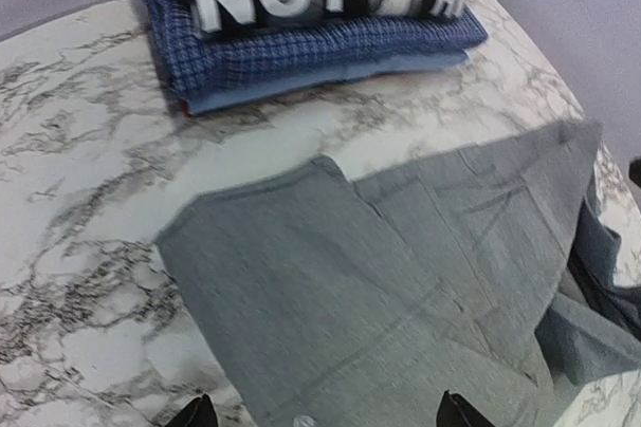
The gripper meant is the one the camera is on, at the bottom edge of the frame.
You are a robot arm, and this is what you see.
1. How close are the fingertips to the pale round button, distance-wise? A rough figure will do.
approx 0.12 metres
